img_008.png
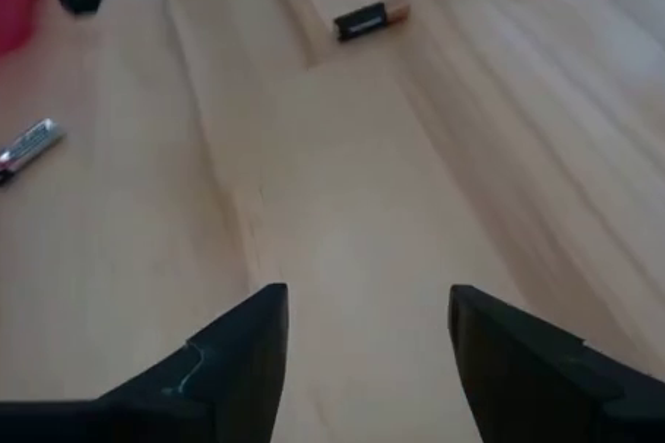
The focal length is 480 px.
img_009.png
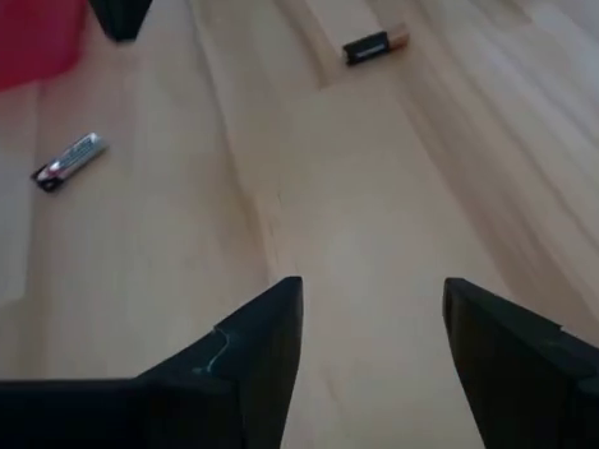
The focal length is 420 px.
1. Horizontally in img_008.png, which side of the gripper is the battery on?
left
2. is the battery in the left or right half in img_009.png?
left
